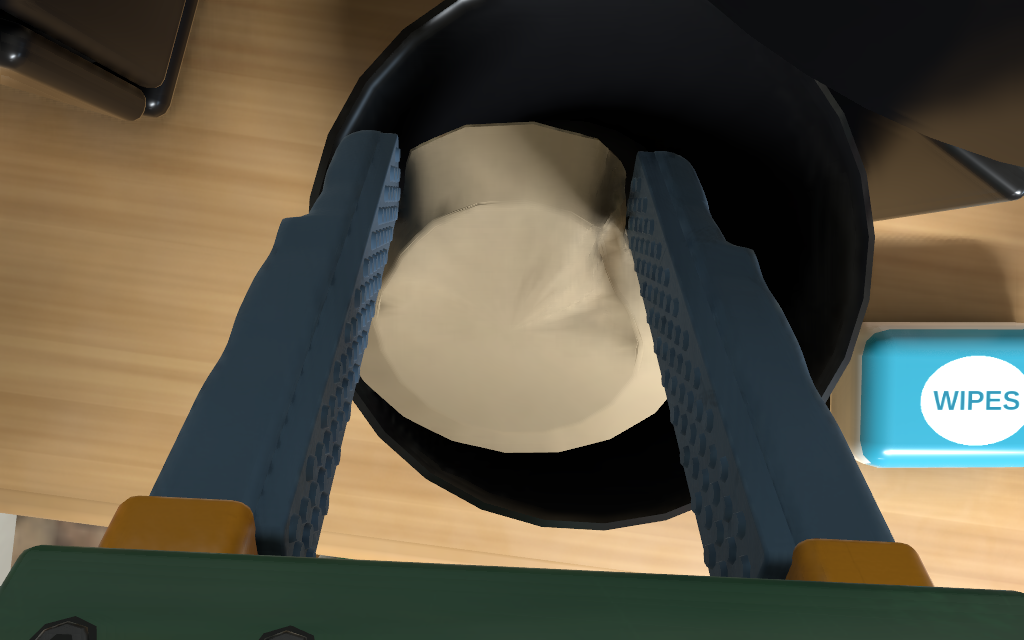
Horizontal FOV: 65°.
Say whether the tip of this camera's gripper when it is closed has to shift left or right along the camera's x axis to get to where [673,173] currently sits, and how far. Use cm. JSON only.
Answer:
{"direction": "right", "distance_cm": 3.0}

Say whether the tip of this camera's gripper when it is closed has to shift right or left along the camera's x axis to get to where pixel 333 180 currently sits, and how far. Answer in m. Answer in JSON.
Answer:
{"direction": "left", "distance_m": 0.032}

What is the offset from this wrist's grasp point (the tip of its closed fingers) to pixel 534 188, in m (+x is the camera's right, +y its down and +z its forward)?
(0.004, 0.003, -0.008)

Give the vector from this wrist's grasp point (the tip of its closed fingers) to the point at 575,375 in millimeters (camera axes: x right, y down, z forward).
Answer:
(13, 41, 14)

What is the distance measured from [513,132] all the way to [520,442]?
0.078 meters

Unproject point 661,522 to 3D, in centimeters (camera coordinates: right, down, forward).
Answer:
(9.6, 13.0, 52.0)

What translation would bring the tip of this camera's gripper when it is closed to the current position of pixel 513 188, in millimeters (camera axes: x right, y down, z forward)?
(0, 3, -8)

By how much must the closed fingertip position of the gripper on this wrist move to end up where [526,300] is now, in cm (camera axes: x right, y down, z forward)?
(0.2, 2.5, 0.4)

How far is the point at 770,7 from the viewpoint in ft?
0.603

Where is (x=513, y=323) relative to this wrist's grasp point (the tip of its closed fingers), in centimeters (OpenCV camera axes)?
(0.0, 2.9, 0.8)

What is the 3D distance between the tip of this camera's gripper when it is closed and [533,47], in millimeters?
89

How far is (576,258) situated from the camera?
0.536 feet

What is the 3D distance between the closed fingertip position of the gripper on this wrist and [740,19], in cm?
7.9

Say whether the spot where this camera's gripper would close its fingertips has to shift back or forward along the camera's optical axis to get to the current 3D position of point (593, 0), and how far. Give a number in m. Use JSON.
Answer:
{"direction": "forward", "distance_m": 0.050}

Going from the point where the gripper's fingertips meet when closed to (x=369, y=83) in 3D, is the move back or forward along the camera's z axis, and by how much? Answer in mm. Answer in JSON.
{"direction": "forward", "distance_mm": 39}

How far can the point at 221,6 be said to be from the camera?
1.628 feet

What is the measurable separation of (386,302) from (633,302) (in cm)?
5.2

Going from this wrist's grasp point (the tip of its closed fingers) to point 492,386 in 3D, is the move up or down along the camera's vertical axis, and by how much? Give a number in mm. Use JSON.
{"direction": "down", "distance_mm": 44}

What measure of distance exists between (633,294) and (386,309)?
0.172 ft

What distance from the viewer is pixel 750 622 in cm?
6.2
